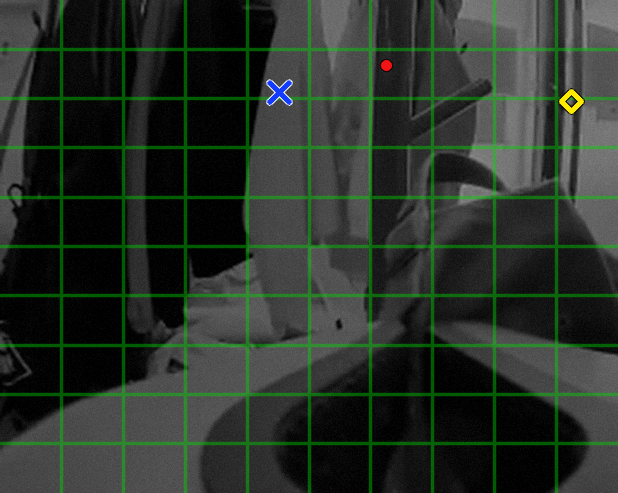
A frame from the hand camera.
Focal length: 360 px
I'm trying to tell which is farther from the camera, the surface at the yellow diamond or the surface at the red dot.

the surface at the yellow diamond

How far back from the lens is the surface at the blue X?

approx. 614 mm

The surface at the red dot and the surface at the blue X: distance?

approx. 398 mm

